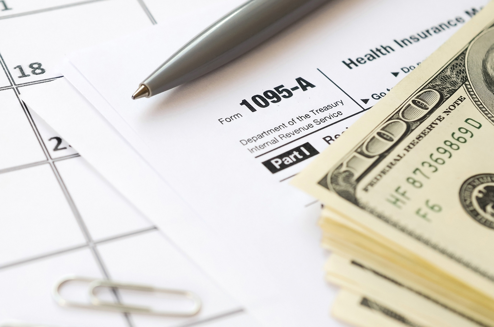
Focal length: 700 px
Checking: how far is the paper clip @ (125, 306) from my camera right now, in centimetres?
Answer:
14
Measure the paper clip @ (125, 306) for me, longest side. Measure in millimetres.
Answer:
30
